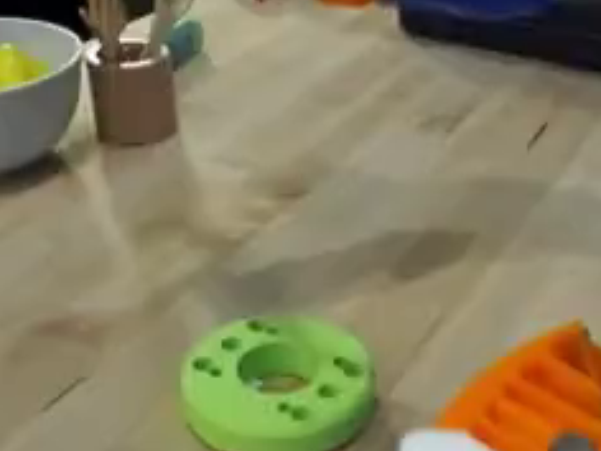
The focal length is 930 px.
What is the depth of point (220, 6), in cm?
93.3
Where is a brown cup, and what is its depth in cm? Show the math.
Pixel: (136, 93)
Opposite edges: (126, 41), (140, 145)
Size in pixels = √((140 - 126)² + (145 - 41)²) = 105 px
Physical size ≈ 7.1 cm
Depth = focal length · physical size / size in pixels = 930 · 7.1 / 105 = 62.9 cm
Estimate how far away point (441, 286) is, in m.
0.518
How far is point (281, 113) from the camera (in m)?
0.712
